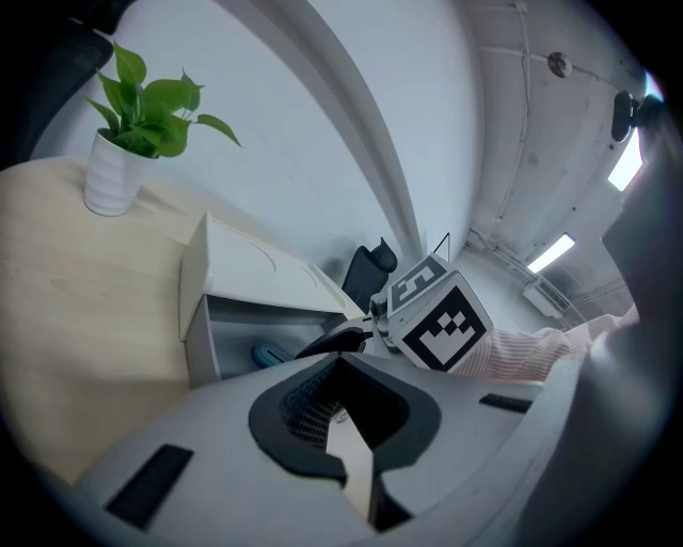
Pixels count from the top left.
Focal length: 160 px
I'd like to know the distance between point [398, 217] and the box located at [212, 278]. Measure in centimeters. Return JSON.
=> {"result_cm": 148.3}
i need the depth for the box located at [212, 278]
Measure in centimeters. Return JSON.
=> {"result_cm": 11.0}
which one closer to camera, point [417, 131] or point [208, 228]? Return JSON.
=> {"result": "point [208, 228]"}
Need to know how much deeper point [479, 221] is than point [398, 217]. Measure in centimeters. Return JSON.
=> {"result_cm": 111.1}
